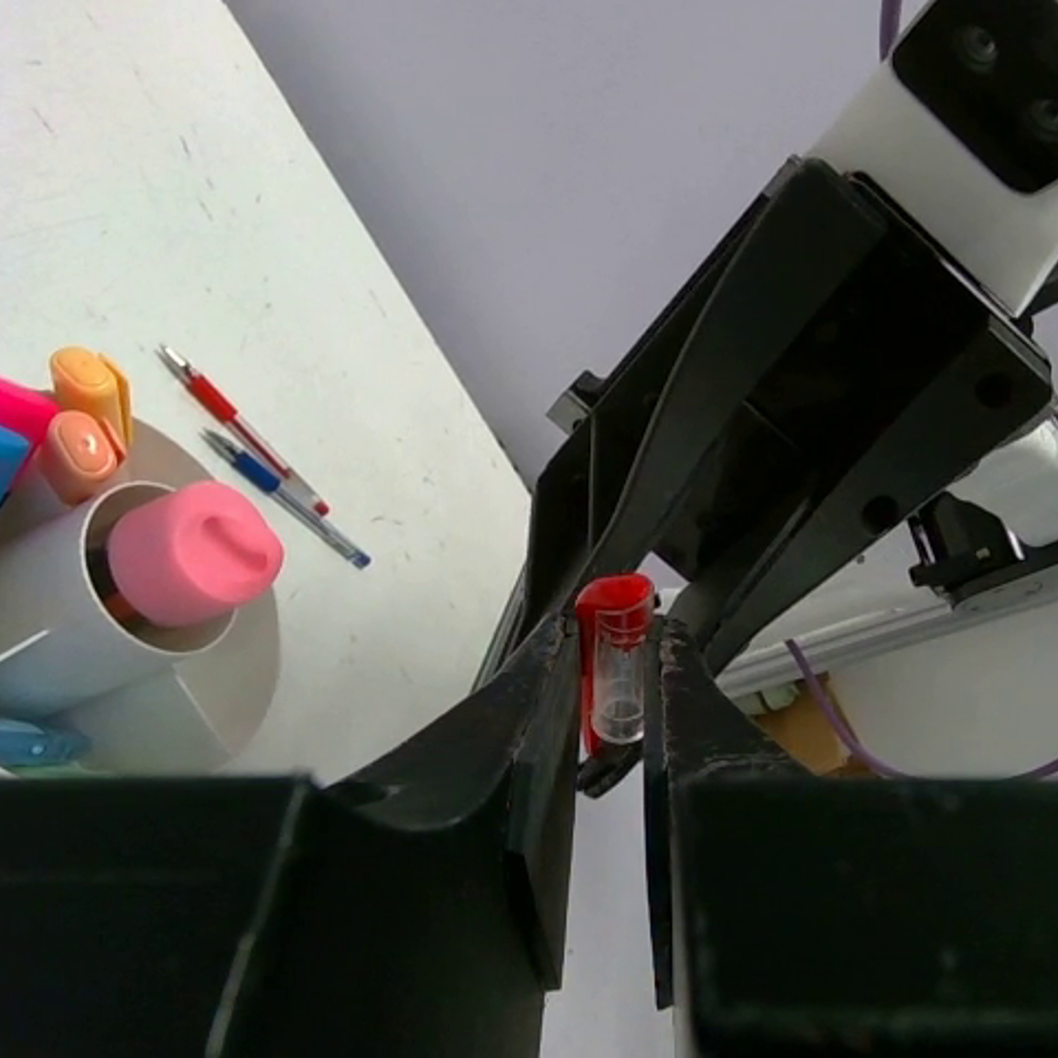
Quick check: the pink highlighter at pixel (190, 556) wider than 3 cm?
yes

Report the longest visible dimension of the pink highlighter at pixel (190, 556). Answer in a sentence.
Judging from the image, the pink highlighter at pixel (190, 556) is about 5.8 cm long.

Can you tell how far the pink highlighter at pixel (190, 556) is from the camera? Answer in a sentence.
The camera is separated from the pink highlighter at pixel (190, 556) by 26.4 cm.

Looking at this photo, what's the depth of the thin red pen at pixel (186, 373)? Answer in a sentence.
The thin red pen at pixel (186, 373) is at a depth of 48.9 cm.

